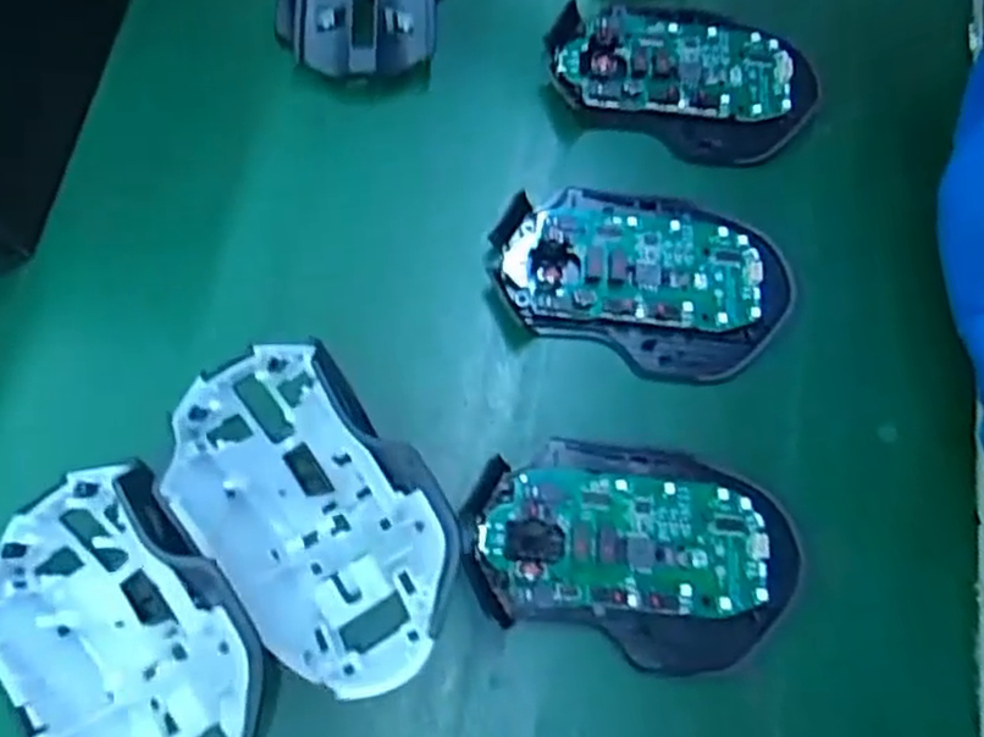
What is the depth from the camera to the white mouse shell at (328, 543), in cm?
27.6
